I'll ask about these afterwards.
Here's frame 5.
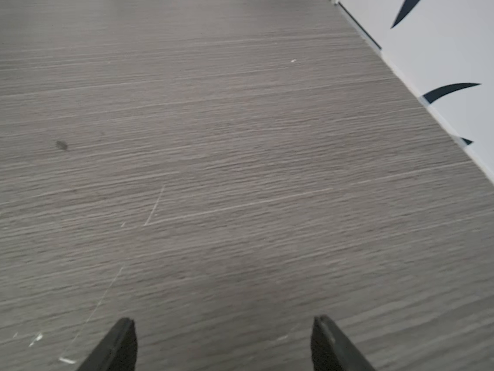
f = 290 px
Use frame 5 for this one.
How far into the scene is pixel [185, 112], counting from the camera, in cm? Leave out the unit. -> 23.5
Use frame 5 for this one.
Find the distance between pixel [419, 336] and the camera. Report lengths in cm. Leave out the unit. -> 16.4
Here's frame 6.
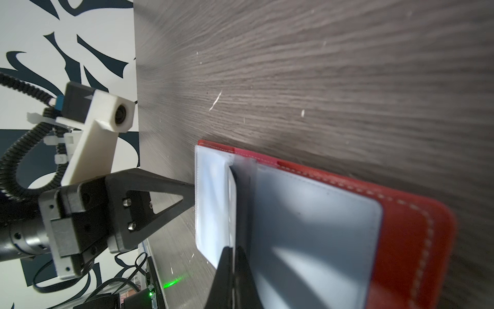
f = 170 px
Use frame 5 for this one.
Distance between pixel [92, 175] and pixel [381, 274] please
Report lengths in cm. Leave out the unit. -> 18.9
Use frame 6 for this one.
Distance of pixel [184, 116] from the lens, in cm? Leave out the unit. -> 19.7
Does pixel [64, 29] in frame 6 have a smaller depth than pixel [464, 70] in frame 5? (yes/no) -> no
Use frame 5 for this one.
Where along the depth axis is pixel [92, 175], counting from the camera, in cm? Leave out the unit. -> 19.0
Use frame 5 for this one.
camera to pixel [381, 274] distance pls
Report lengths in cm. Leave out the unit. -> 18.0
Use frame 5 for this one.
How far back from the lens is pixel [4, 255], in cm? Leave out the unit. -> 15.4
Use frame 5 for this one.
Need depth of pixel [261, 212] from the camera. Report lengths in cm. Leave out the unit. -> 19.2
